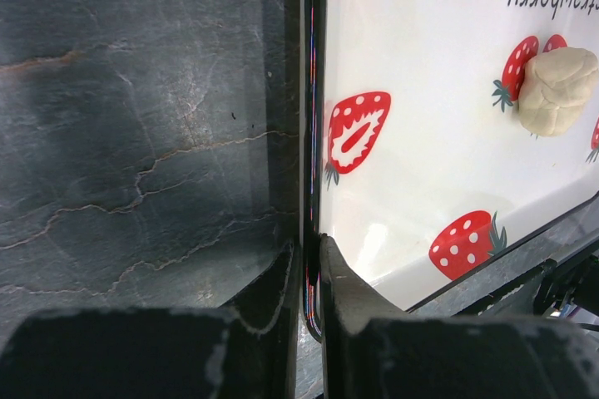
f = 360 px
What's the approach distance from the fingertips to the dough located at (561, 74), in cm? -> 9 cm.
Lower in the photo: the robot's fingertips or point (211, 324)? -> Point (211, 324).
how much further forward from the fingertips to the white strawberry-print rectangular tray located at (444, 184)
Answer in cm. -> 5 cm.
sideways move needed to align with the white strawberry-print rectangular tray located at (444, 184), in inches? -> Right 3 in.
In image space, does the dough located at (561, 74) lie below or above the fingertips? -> Above.
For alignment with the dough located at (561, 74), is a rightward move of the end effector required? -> Yes.
